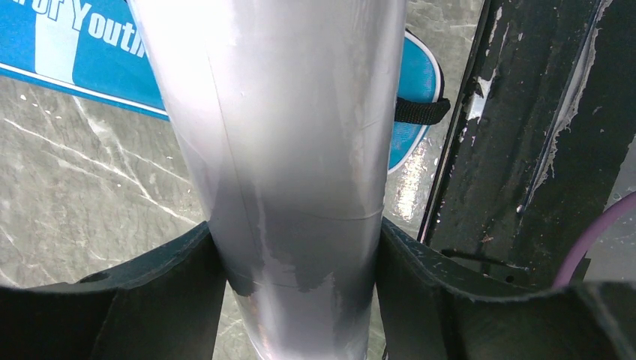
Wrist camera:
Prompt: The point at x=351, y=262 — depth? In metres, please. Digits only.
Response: 0.098

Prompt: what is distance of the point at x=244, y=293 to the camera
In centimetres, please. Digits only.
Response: 11.0

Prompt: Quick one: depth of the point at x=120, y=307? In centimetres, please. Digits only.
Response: 6.2

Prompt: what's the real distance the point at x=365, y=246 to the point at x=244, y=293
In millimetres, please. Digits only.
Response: 45

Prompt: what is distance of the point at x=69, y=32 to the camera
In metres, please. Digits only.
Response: 0.217

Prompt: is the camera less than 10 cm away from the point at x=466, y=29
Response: nope

